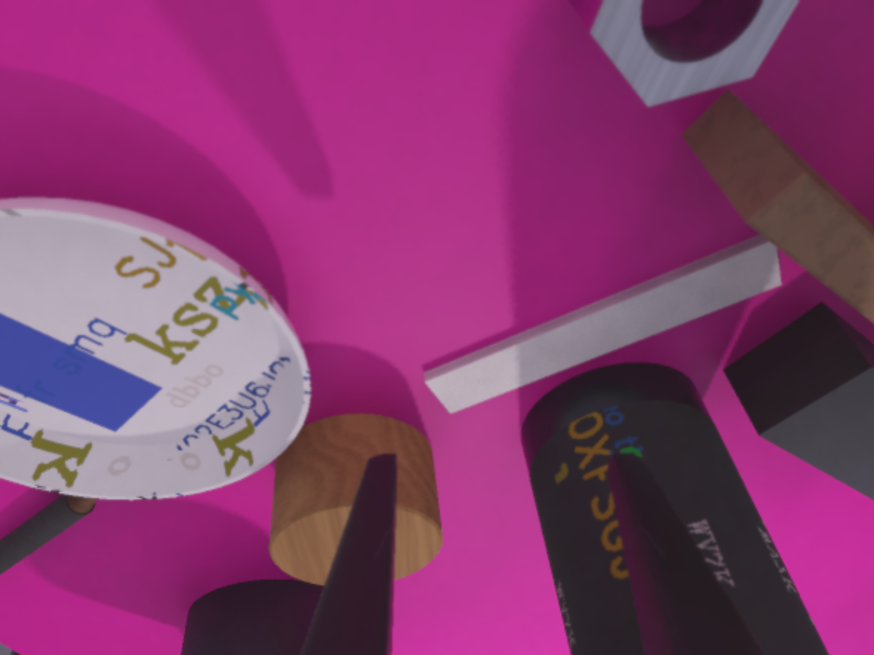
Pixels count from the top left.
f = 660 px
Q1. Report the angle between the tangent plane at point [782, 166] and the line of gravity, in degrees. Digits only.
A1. 0

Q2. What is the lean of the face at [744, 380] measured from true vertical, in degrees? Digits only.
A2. 0

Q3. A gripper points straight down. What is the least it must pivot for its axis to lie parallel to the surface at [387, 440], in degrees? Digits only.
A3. 0

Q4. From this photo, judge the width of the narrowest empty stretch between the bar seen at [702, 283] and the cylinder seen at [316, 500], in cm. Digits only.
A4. 1.4

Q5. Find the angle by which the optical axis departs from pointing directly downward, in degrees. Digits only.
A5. 44

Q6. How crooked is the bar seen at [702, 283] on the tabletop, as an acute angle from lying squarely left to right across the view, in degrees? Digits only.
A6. 26

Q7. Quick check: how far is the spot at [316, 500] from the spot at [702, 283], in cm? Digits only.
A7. 11.8

